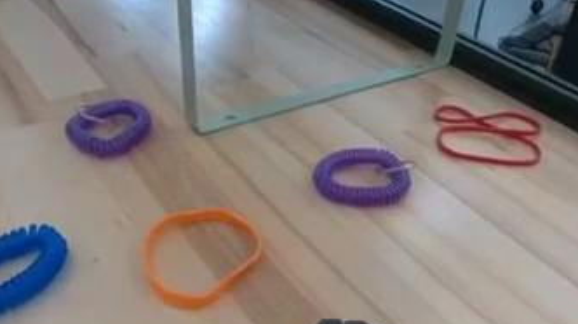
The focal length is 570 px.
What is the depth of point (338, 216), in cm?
29.6
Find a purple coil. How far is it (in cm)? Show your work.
Pixel: (350, 195)
Endpoints: (314, 177), (409, 177)
Span in pixels = 409 − 314 = 95 px
Physical span ≈ 5.3 cm
Distance = focal length × physical span / span in pixels = 570 × 5.3 / 95 = 31.8 cm
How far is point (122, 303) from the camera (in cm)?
24.1
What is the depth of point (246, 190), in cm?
30.8
